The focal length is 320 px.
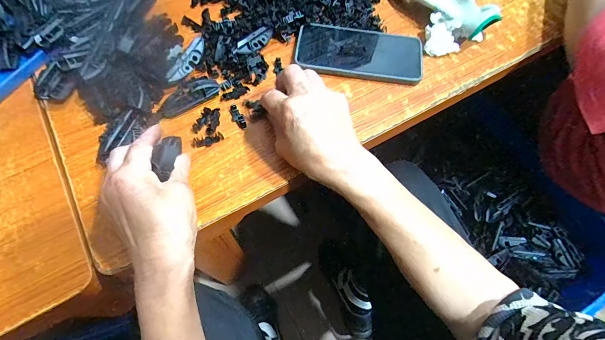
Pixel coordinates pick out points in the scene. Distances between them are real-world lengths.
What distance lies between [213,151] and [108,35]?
0.202m

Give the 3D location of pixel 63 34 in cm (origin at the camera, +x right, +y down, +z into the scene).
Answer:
(-30.3, -17.1, 41.0)

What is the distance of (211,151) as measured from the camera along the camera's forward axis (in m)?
0.370

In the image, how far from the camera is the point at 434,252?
0.317 m

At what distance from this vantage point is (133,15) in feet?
1.425

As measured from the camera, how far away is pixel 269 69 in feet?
1.390

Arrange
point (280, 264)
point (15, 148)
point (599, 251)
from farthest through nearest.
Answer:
point (280, 264) → point (599, 251) → point (15, 148)

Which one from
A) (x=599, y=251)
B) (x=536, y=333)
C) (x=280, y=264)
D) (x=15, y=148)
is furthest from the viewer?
(x=280, y=264)

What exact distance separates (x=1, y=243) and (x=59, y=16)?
0.942 ft

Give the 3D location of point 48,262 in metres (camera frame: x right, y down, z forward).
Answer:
(-0.249, 0.090, 0.317)

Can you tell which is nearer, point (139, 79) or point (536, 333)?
point (536, 333)

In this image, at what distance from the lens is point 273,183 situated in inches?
14.02

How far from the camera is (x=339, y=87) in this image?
41.6 cm

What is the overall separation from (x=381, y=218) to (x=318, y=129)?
4.15 inches

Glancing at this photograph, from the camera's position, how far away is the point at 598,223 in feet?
2.235

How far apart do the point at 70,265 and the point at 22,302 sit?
49 millimetres

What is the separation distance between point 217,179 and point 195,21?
252 millimetres

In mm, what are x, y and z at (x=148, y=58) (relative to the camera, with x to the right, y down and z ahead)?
(-190, -138, 401)

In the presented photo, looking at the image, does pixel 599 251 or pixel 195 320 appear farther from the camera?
pixel 599 251

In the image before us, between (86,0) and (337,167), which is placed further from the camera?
(86,0)

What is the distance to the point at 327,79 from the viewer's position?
1.373 feet

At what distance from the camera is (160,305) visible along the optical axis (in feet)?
0.826

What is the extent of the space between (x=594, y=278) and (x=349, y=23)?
0.754 metres
